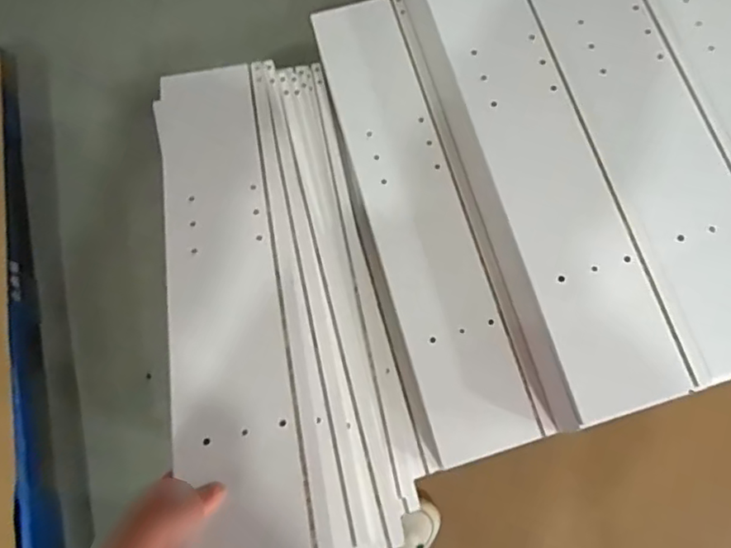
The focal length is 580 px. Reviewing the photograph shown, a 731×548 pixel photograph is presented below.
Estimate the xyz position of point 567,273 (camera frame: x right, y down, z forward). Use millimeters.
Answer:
(185, -1, 507)

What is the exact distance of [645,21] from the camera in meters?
0.564

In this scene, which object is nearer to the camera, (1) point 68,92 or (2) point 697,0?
(2) point 697,0

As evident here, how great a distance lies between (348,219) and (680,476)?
2.503ft

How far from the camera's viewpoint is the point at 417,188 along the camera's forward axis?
647 millimetres

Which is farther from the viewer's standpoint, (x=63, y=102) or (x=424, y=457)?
(x=63, y=102)

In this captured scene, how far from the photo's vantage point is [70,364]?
1.321 m

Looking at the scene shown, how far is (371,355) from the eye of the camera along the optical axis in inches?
26.56

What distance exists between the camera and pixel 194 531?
0.484 m

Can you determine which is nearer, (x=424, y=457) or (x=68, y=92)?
(x=424, y=457)

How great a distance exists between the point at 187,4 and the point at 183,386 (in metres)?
1.290

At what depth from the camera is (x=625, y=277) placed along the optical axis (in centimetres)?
50.0

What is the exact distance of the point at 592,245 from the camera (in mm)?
511

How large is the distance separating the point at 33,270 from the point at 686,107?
4.261ft

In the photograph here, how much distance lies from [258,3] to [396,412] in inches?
49.64

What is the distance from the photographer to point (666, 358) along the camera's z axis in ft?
1.569

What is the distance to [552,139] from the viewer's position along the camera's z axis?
0.543 metres

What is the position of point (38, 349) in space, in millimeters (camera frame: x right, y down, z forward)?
(-659, 150, 1267)

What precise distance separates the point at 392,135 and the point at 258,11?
1.048 meters

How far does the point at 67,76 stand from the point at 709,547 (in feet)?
5.218

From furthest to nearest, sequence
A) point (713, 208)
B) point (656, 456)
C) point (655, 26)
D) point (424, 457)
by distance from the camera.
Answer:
point (656, 456), point (424, 457), point (655, 26), point (713, 208)

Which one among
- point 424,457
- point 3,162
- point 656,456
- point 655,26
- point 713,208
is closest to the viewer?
point 713,208

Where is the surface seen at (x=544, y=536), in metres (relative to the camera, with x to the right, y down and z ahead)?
(0.305, 0.442, 0.969)
